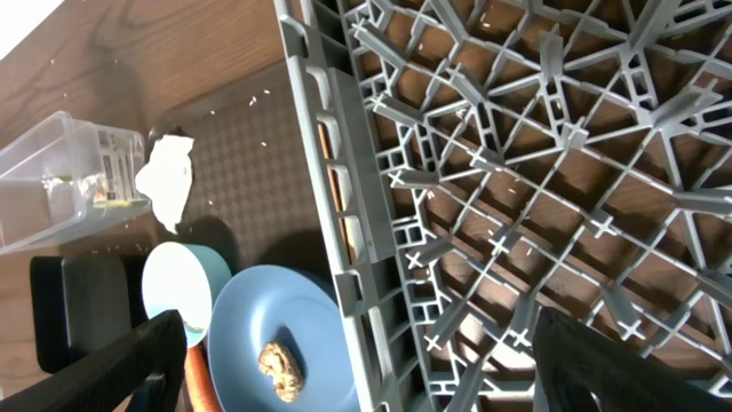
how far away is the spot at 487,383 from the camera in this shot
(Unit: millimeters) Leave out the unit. 300
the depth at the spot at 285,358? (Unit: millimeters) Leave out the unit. 378
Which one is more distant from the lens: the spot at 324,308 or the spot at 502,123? spot at 324,308
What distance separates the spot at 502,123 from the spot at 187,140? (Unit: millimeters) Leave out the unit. 367
